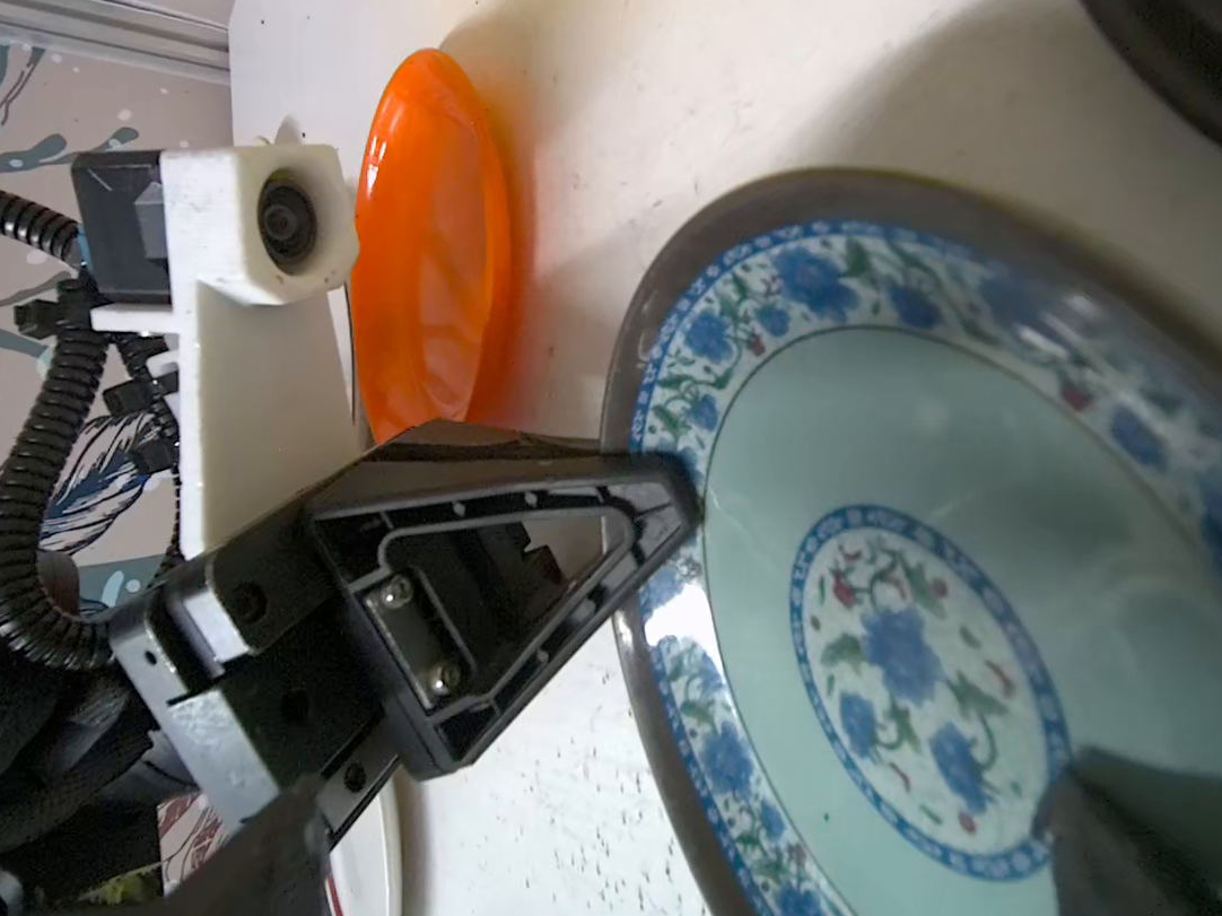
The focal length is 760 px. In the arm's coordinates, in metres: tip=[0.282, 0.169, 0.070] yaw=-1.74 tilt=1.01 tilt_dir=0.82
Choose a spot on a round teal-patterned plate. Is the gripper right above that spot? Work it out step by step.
Round teal-patterned plate: pixel (1018, 662)
Where the gripper would land: (916, 735)
Offset right in the image: about 0.020 m
Offset up in the image: about 0.016 m
Image right, in the arm's axes = (cos(yaw), sin(yaw)) = (cos(-1.74), sin(-1.74)) = (-0.168, -0.986)
Image up, in the arm's axes = (-sin(yaw), cos(yaw)) = (0.986, -0.168)
Move = offset right * image right + offset up * image up = 0.020 * (-0.168, -0.986) + 0.016 * (0.986, -0.168) = (0.012, -0.022) m
Goal = tip + move = (0.282, 0.169) + (0.012, -0.022) = (0.294, 0.147) m
Distance to move = sqrt(0.012^2 + (-0.022)^2) = 0.025 m
Lined up (within 0.02 m)? 0.025 >= 0.02, so no
